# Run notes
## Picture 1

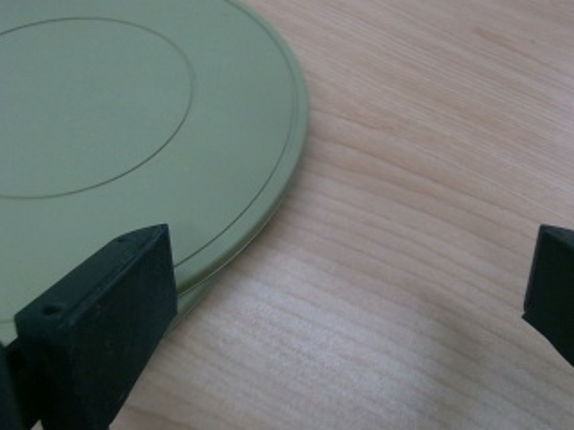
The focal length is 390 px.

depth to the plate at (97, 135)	12 centimetres
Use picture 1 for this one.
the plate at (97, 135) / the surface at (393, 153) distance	10 centimetres
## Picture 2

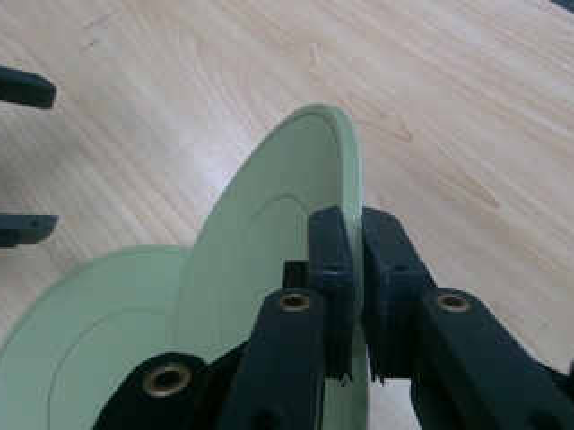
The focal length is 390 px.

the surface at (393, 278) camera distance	7 centimetres
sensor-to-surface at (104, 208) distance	27 centimetres
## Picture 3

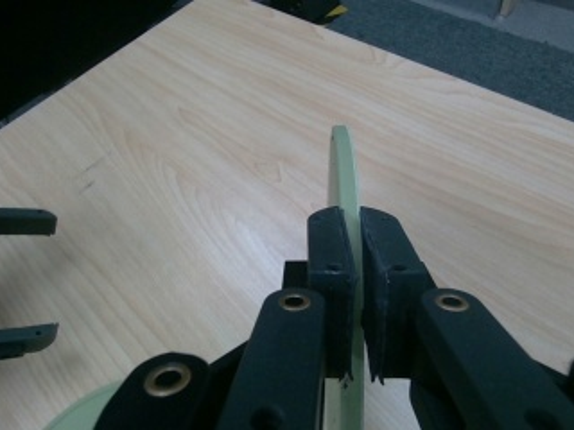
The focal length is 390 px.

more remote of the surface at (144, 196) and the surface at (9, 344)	the surface at (144, 196)
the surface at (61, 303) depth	31 centimetres
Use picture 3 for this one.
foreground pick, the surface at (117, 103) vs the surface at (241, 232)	the surface at (241, 232)
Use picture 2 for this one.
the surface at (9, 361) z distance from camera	22 centimetres
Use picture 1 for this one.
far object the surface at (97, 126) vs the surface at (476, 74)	the surface at (476, 74)
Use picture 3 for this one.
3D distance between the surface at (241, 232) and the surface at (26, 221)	16 centimetres
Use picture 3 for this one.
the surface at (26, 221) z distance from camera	31 centimetres
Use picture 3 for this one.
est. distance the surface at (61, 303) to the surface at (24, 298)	4 centimetres
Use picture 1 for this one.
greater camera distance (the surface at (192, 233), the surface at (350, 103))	the surface at (350, 103)
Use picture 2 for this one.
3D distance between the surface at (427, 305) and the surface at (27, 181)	30 centimetres
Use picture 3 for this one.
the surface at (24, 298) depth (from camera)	32 centimetres
